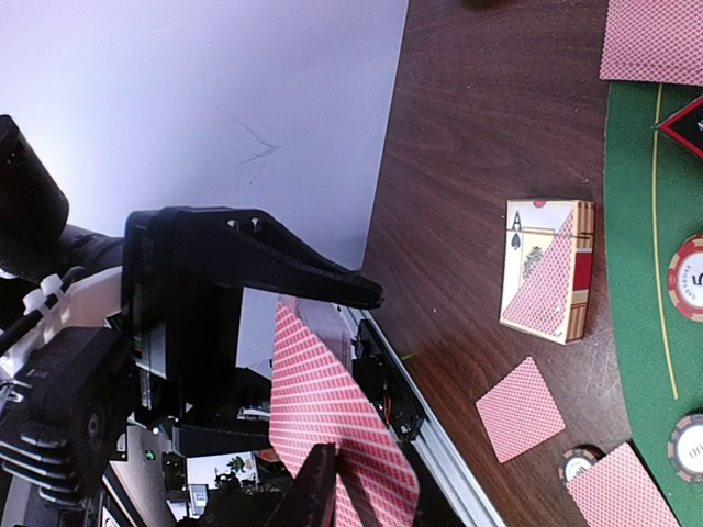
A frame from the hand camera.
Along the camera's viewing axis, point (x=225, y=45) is 42.2cm out.
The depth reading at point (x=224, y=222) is 13.3cm.
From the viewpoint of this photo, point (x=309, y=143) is 51.9cm away.
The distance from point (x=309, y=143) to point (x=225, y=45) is 18.7cm.
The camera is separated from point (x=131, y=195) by 48.7cm.
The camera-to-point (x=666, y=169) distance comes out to 15.1cm.
